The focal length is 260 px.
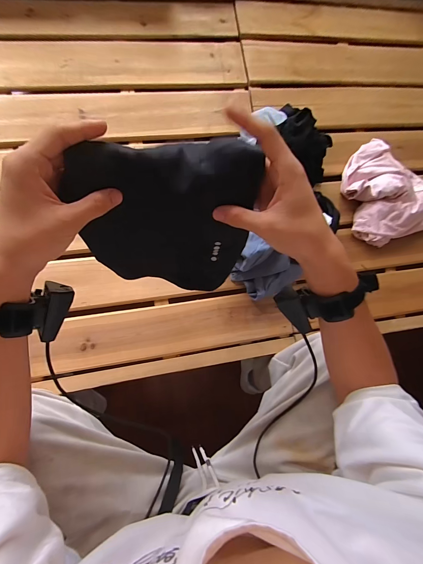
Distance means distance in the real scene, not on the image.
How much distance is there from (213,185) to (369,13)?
3.792 ft

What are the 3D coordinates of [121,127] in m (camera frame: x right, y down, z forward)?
(-0.219, -0.353, 0.689)

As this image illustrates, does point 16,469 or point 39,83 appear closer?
point 16,469

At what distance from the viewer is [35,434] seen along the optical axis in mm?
329

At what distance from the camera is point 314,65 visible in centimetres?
84.0

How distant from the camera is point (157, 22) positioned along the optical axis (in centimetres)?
80.1

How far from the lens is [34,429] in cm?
33.0

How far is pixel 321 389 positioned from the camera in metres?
0.443

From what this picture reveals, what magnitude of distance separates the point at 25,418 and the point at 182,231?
0.978 feet

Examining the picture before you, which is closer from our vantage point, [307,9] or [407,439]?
[407,439]

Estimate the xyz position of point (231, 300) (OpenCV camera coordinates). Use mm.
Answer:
(46, 56, 637)

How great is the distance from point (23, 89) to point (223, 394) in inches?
41.32

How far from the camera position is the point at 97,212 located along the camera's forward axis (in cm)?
27.2

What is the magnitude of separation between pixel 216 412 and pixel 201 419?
6.6 cm

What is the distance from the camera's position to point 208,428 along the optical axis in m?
0.913

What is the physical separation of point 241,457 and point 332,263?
1.444 ft

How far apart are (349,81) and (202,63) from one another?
1.416 ft

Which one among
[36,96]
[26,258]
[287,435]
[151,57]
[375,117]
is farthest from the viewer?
[375,117]

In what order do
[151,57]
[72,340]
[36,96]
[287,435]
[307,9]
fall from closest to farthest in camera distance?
[287,435], [72,340], [36,96], [151,57], [307,9]

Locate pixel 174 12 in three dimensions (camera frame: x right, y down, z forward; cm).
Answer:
(-10.2, -68.4, 81.2)

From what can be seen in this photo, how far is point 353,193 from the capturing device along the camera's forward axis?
0.736m

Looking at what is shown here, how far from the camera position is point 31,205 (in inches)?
9.33
